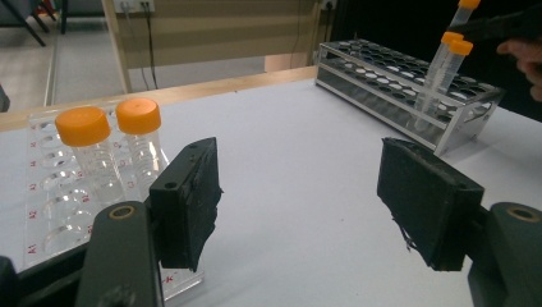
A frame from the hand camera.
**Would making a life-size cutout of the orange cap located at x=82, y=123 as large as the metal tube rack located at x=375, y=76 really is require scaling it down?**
no

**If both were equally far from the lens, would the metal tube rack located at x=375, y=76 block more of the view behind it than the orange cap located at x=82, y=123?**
yes

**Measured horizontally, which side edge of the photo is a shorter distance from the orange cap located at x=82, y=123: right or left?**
left

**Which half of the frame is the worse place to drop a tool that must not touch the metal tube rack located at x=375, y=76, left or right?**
right

